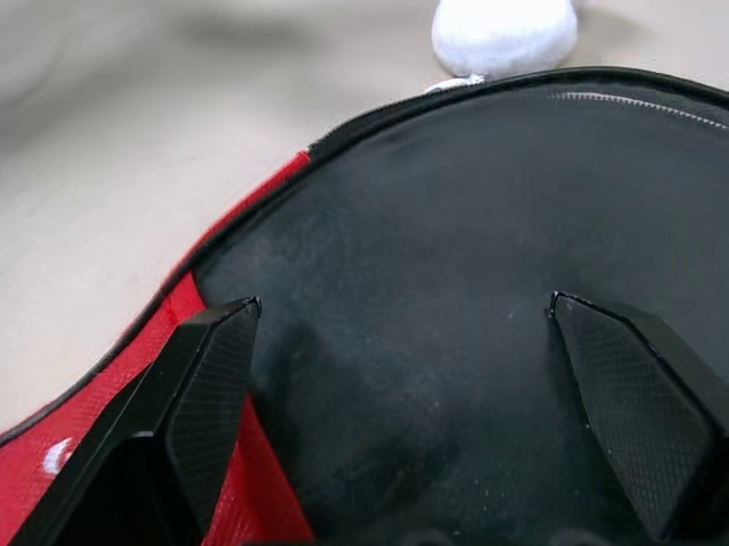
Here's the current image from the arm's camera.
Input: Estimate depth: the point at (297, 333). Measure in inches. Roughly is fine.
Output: 4 inches
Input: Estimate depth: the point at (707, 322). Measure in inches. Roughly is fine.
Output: 4 inches
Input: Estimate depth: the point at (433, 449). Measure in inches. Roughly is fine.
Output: 4 inches
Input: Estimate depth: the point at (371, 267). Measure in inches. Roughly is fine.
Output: 5 inches
